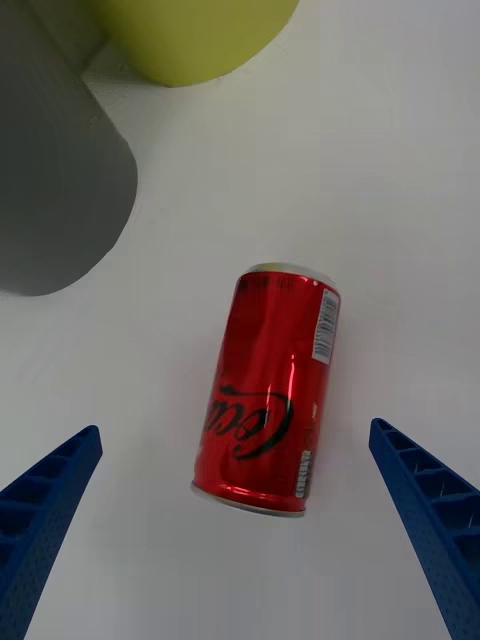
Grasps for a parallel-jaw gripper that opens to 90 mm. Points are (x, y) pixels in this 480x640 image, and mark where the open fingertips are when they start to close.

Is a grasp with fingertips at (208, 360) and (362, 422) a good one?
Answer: Yes

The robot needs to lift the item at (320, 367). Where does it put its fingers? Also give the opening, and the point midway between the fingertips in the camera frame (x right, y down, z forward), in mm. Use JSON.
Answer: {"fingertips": [[211, 375], [353, 401]], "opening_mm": 72, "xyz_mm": [19, 32, 190]}

